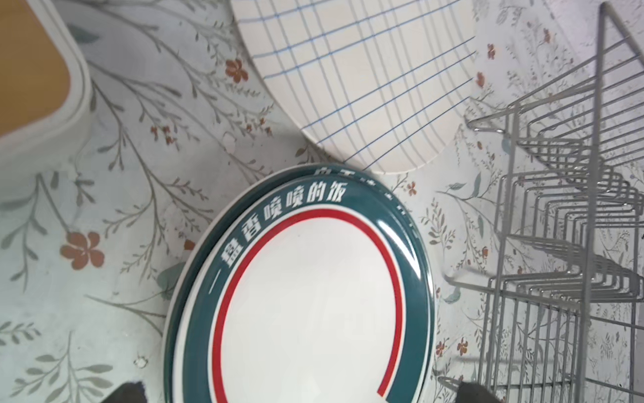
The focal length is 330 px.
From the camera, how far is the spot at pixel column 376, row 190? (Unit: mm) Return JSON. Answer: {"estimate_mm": 229}
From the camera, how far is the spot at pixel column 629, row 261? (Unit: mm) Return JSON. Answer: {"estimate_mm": 640}
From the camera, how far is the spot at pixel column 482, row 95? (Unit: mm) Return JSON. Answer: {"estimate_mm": 368}
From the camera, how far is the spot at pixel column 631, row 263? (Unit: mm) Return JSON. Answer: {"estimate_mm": 644}
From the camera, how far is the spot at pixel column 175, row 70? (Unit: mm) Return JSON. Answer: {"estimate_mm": 182}
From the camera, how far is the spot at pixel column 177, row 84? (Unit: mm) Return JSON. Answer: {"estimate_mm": 183}
